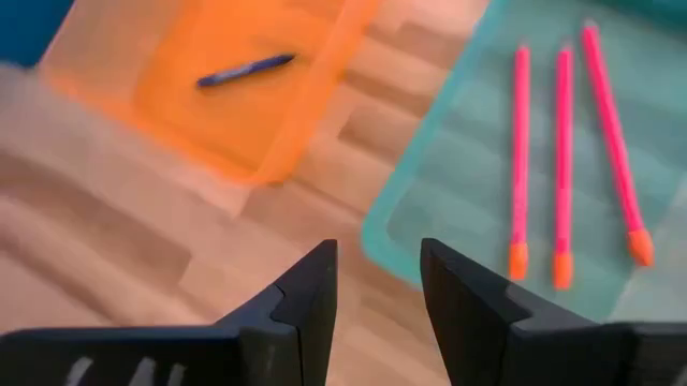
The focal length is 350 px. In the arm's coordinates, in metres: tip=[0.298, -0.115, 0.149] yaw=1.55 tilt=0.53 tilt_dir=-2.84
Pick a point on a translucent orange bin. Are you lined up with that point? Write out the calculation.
Translucent orange bin: at (134, 48)
Where the gripper would land: (402, 245)
Gap right in the picture ≈ -0.240 m
Gap up in the picture ≈ 0.177 m
Picture right, in the arm's axes = (cos(yaw), sin(yaw)) = (cos(1.55), sin(1.55)) = (0.021, 1.000)
Picture up, in the arm's axes = (-sin(yaw), cos(yaw)) = (-1.000, 0.021)
Move = gap right · picture right + gap up · picture up = -0.240 · (0.021, 1.000) + 0.177 · (-1.000, 0.021) = (-0.182, -0.236) m
Target = tip + move = (0.298, -0.115) + (-0.182, -0.236) = (0.116, -0.351) m
Distance to move = √((-0.182)² + (-0.236)²) = 0.298 m
Lined up (within 0.02 m)? 0.298 ≥ 0.02, so no
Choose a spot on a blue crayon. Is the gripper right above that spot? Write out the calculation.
Blue crayon: at (268, 63)
Where the gripper would land: (402, 245)
Gap right in the picture ≈ -0.108 m
Gap up in the picture ≈ 0.151 m
Picture right, in the arm's axes = (cos(yaw), sin(yaw)) = (cos(1.55), sin(1.55)) = (0.021, 1.000)
Picture up, in the arm's axes = (-sin(yaw), cos(yaw)) = (-1.000, 0.021)
Move = gap right · picture right + gap up · picture up = -0.108 · (0.021, 1.000) + 0.151 · (-1.000, 0.021) = (-0.153, -0.105) m
Target = tip + move = (0.298, -0.115) + (-0.153, -0.105) = (0.145, -0.220) m
Distance to move = √((-0.153)² + (-0.105)²) = 0.186 m
Lined up (within 0.02 m)? 0.186 ≥ 0.02, so no
